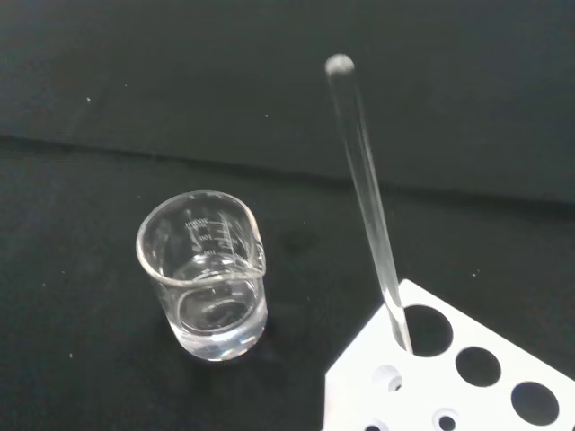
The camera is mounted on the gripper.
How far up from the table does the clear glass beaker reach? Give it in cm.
9.8
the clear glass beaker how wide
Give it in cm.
6.7
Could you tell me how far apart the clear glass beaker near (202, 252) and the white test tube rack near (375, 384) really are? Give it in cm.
15.6
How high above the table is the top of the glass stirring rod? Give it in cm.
24.5
